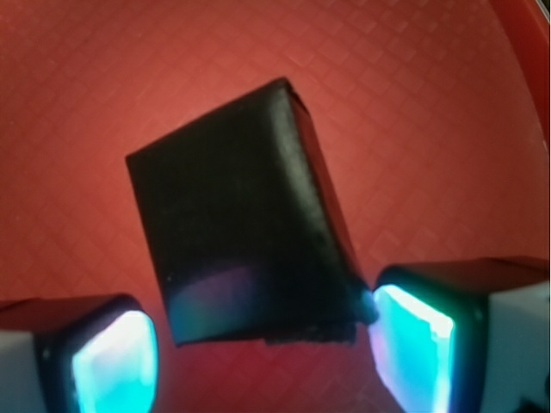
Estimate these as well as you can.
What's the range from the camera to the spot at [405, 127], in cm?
The camera is 9.3 cm from the spot at [405, 127].
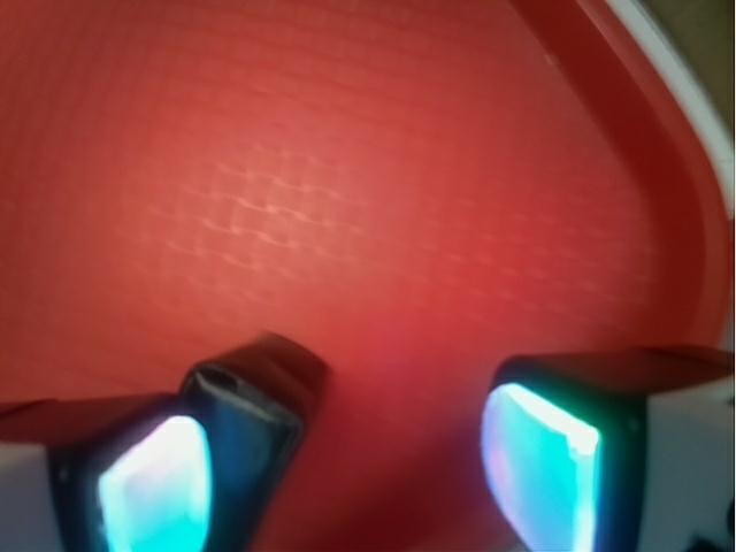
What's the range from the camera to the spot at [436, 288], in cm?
The camera is 11.3 cm from the spot at [436, 288].
